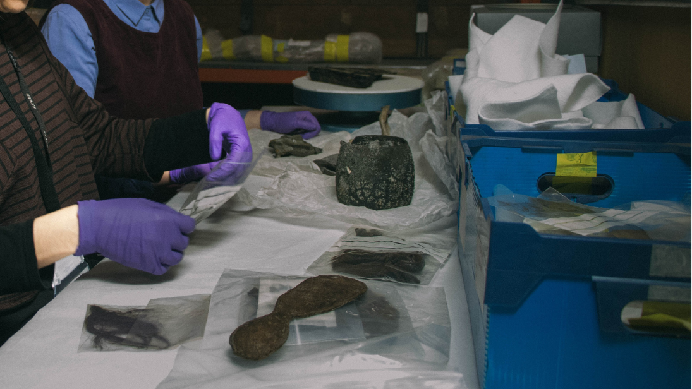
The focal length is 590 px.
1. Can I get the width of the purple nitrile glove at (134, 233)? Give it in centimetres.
~9.7 cm
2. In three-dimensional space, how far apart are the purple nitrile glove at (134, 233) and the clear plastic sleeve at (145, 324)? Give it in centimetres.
~13.8 cm
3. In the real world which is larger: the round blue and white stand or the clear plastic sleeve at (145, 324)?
the round blue and white stand
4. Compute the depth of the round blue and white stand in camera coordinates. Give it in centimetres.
~160.5 cm
